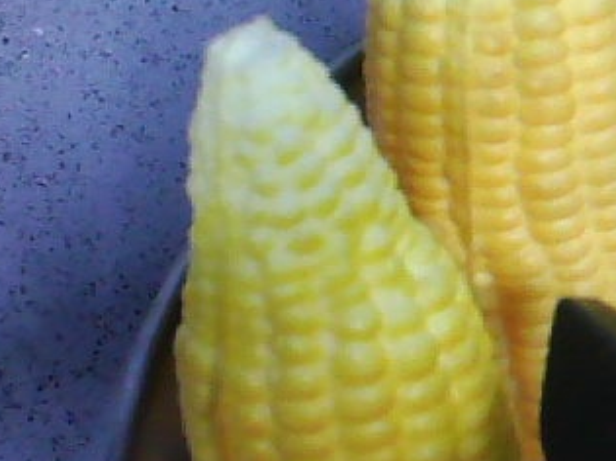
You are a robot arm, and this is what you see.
(1) Find the depth of pixel [175, 133].
A: 30.4 cm
B: 51.0 cm
C: 144.2 cm
D: 85.8 cm
Solution: A
(2) Could you estimate how far pixel [538, 34] is from the camera?
A: 13.3 cm
B: 3.6 cm
C: 7.0 cm
Solution: A
(3) Give me the depth of pixel [417, 28].
A: 13.7 cm
B: 6.5 cm
Solution: A
(4) What's the z-distance of pixel [286, 53] from the camera?
A: 4.6 cm
B: 7.1 cm
C: 17.1 cm
D: 11.0 cm
Solution: D
(5) Please tell me the depth of pixel [71, 14] as seen from the camera.
A: 14.5 cm
B: 30.9 cm
Solution: B
(6) depth from camera for pixel [599, 57]
A: 25.8 cm
B: 13.7 cm
Solution: B
